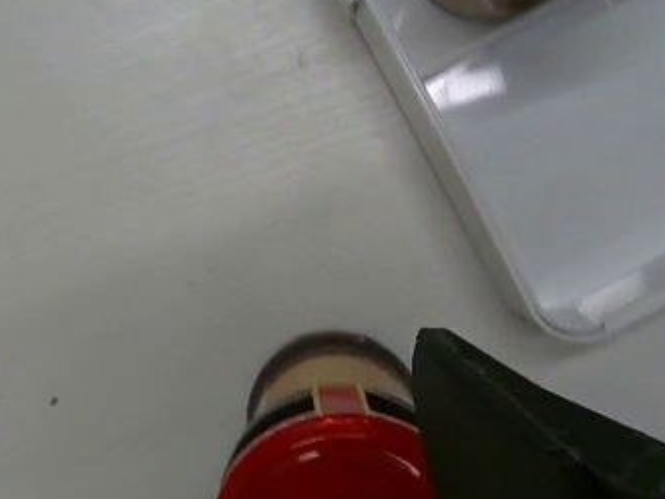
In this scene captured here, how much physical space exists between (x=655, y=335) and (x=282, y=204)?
151 millimetres

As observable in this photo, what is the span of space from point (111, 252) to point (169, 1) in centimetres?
10.3

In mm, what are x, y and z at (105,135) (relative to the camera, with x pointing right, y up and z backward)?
(-91, 46, -309)

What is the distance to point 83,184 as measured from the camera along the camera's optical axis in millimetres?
310

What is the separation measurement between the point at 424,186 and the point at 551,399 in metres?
0.210

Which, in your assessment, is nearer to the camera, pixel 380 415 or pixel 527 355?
pixel 380 415

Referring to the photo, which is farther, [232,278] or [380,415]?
[232,278]

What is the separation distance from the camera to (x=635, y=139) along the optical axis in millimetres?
311

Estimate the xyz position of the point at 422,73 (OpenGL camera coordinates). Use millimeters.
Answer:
(33, 66, -306)

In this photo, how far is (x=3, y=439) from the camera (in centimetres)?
31.5

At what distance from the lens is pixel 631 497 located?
74 millimetres

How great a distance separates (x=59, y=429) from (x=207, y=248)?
98mm

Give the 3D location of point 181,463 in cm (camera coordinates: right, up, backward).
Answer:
(-6.2, -8.8, -31.8)

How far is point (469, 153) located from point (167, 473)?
17.5 cm

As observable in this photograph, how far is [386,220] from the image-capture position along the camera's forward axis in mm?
315

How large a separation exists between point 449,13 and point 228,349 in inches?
6.08

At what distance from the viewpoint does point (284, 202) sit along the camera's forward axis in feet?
1.027

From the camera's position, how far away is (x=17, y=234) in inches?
12.22

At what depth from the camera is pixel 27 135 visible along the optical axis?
308 mm

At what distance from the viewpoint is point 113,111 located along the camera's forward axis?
1.013 feet
